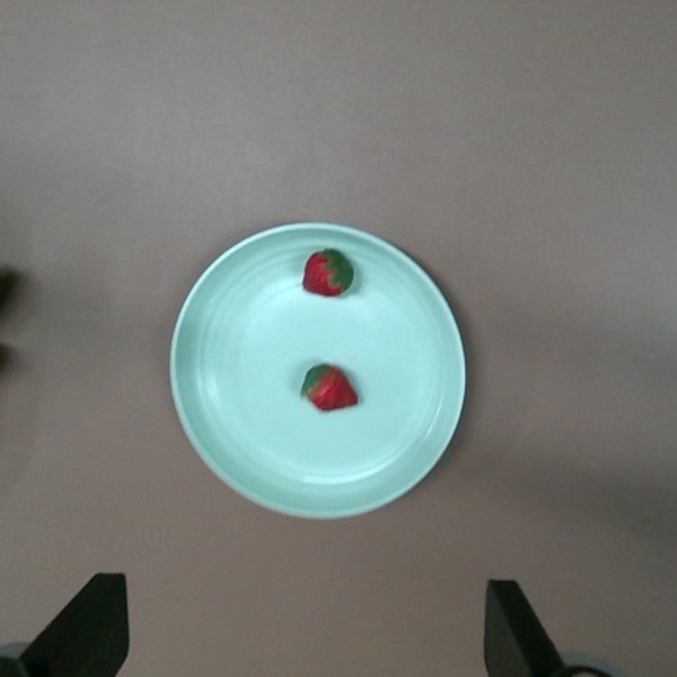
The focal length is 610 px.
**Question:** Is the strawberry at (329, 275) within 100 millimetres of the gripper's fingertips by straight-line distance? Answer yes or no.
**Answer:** no

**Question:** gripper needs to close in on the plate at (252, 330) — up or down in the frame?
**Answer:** up

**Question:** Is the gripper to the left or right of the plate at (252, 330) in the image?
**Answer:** right

